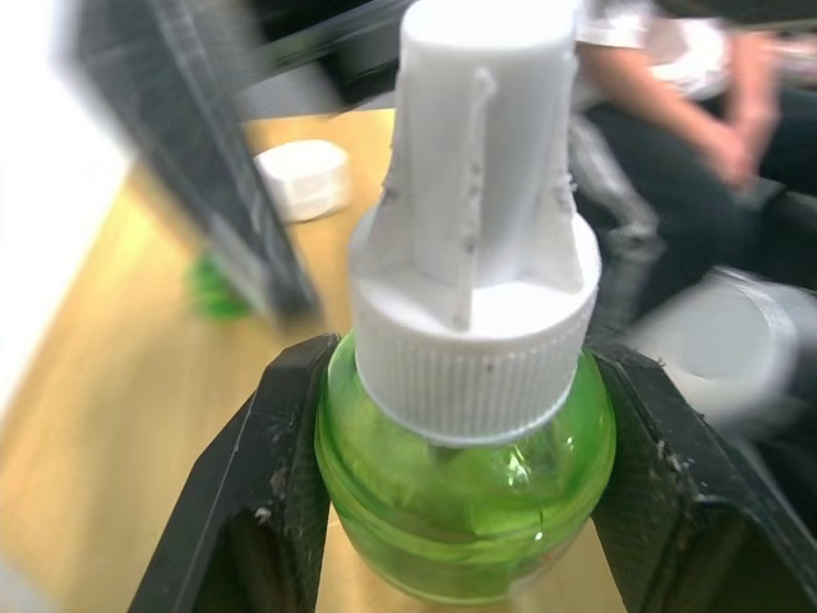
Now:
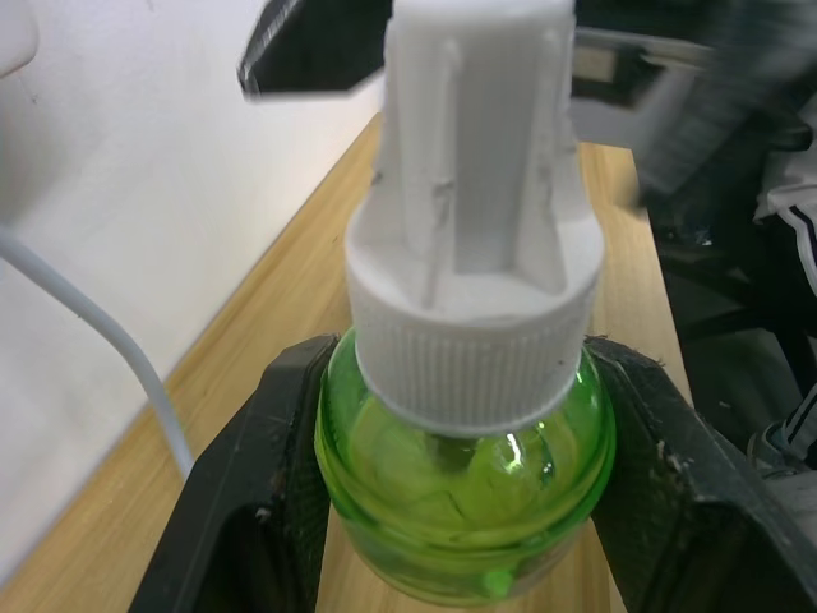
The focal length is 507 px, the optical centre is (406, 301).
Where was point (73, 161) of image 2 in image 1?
out of view
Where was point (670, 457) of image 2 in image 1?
on the gripper
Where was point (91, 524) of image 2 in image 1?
out of view
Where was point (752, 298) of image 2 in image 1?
hidden
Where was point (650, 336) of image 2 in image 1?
hidden
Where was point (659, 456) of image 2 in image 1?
on the gripper
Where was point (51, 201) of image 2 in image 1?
out of view
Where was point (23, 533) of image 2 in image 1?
out of view
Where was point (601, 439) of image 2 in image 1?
on the gripper
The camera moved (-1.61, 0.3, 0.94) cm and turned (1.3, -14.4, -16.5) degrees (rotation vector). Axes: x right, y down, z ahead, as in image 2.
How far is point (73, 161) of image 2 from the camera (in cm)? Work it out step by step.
Match in image 1: out of view, so can't triangulate
Depth ≈ 20.5 cm
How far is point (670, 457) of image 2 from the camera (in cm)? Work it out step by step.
Match in image 1: it moves with the camera, so can't triangulate
Depth ≈ 6.2 cm
